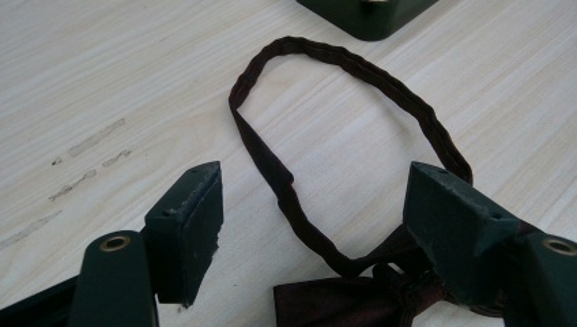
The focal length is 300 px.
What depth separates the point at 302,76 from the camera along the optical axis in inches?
7.94

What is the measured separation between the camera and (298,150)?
6.85 inches

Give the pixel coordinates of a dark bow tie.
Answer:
(340, 300)

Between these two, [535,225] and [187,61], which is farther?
[187,61]

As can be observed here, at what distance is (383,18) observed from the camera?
0.647 feet

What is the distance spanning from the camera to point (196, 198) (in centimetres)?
7.8

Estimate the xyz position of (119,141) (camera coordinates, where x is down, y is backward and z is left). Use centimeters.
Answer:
(-1.5, -18.8, 10.8)

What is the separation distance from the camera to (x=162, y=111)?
0.646ft

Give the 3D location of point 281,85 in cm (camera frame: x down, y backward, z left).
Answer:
(-5.3, -19.9, 0.5)

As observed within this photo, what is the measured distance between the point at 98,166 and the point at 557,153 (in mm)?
264

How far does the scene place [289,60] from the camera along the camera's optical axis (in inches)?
8.27

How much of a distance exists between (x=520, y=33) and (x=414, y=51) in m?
0.08

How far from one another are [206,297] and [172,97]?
13.2cm

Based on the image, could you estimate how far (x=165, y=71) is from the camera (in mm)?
215

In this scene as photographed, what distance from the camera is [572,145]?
163 mm

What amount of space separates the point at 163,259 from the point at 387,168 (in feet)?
0.42

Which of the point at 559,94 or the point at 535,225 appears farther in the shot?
the point at 559,94

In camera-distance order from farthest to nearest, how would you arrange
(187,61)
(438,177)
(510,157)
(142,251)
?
(187,61), (510,157), (438,177), (142,251)
